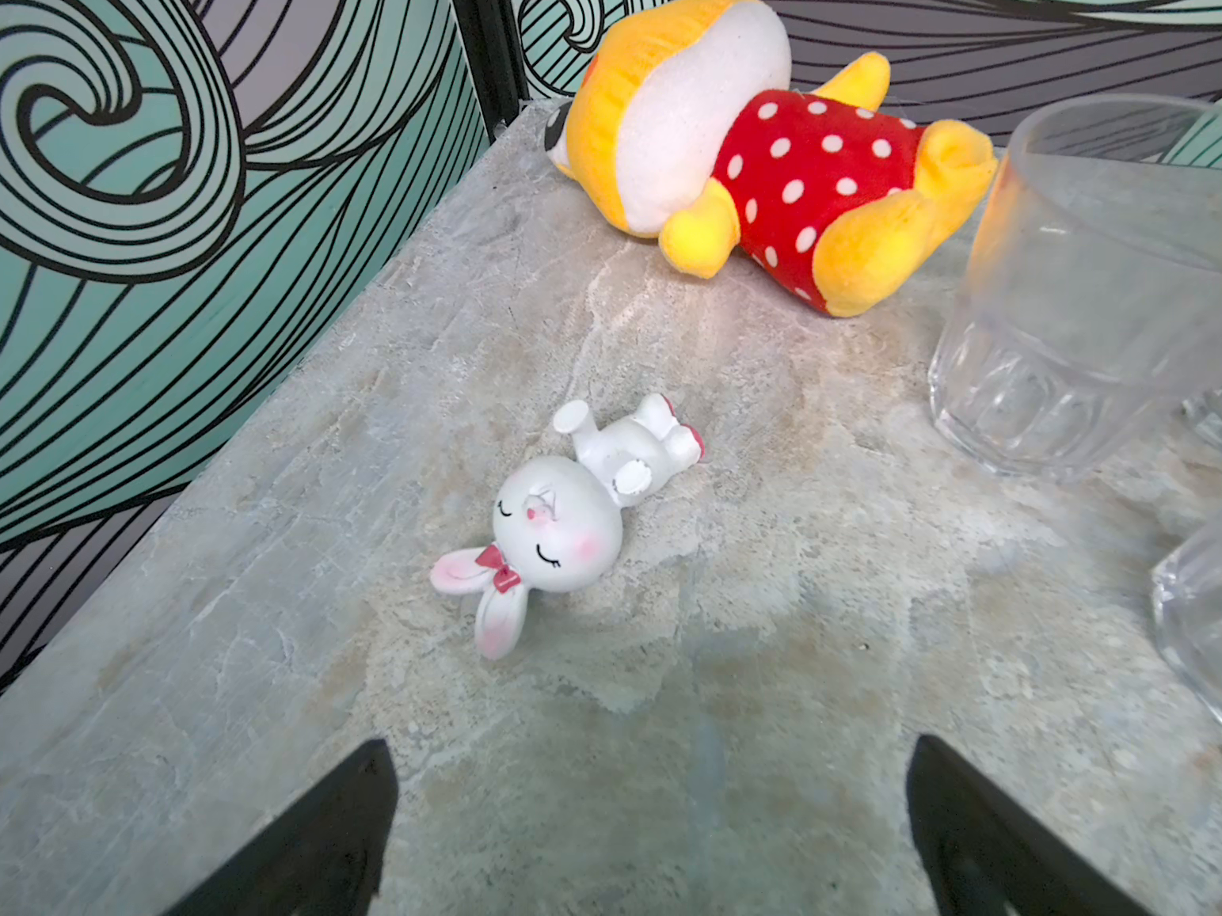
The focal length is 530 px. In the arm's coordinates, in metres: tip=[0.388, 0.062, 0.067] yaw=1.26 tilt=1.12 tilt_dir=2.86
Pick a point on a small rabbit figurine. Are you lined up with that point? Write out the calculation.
Small rabbit figurine: at (559, 528)
Spot straight below the gripper: (660, 806)
Error right in the picture ≈ -0.026 m
Error up in the picture ≈ 0.062 m
Picture right, in the arm's axes = (cos(yaw), sin(yaw)) = (cos(1.26), sin(1.26)) = (0.306, 0.952)
Picture up, in the arm's axes = (-sin(yaw), cos(yaw)) = (-0.952, 0.306)
Move = error right * picture right + error up * picture up = -0.026 * (0.306, 0.952) + 0.062 * (-0.952, 0.306) = (-0.067, -0.006) m
New position = tip + move = (0.388, 0.062) + (-0.067, -0.006) = (0.321, 0.056) m
Distance to move = sqrt((-0.067)^2 + (-0.006)^2) = 0.067 m
Lined up (within 0.02 m)? 0.067 >= 0.02, so no
